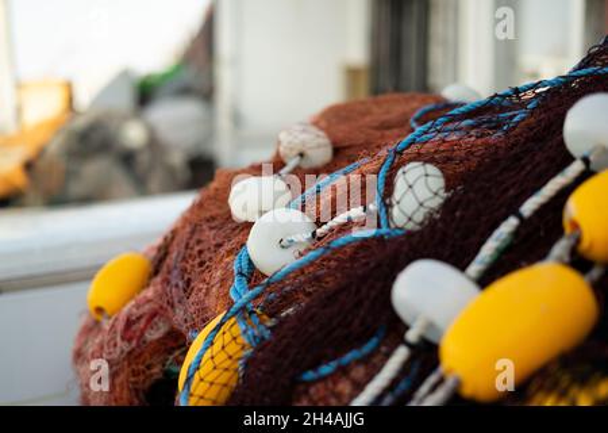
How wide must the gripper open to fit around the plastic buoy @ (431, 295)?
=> Maybe 0.10 metres.
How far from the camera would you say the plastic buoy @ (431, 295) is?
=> 1.38 metres.
